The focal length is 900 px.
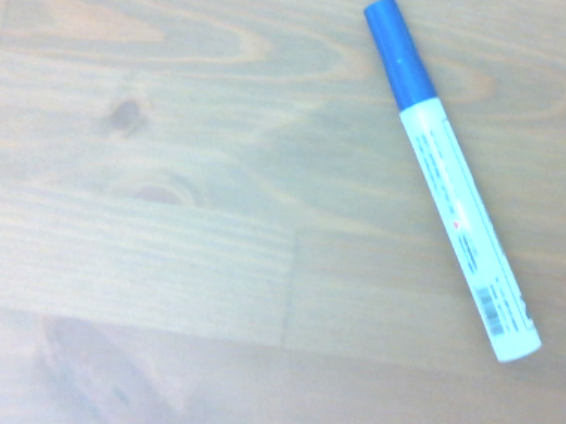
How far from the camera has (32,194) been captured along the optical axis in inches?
13.21

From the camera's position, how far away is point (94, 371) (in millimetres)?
332

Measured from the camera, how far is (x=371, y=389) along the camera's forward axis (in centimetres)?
32.9

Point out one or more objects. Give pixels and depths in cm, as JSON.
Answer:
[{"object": "slim white blue-capped marker", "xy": [453, 179], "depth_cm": 31.4}]

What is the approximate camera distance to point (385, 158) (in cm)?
33.2

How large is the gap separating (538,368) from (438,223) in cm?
6.4

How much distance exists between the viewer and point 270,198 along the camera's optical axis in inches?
13.10

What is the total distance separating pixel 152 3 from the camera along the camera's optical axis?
13.31 inches

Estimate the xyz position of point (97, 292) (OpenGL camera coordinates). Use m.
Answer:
(-0.066, -0.029, -0.334)

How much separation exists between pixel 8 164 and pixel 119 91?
1.87 inches

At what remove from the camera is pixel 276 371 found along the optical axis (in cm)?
33.0

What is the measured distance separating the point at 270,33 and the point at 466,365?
0.143m

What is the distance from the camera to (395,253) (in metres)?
0.330

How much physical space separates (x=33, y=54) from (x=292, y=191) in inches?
4.21

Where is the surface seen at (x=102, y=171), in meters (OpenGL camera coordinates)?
(-0.065, 0.015, -0.335)
